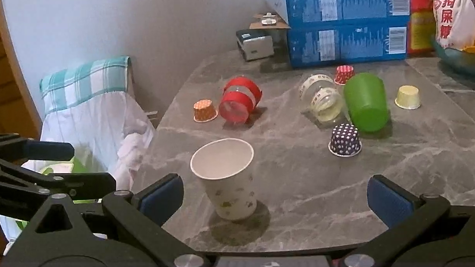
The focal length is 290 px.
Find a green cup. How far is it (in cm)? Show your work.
Location: (364, 91)
Edge pixels: (347, 107), (386, 99)
Size in the image = √((386 − 347)² + (107 − 99)²) = 40 px
True size ≈ 6.4 cm
Distance from the camera = focal length × true size ÷ size in the image = 290 × 6.4 ÷ 40 = 46.4 cm
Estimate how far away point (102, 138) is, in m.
0.906
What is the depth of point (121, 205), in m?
0.080
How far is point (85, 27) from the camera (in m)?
0.880
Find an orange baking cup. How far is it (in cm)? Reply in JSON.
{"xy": [204, 110], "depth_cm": 54.4}
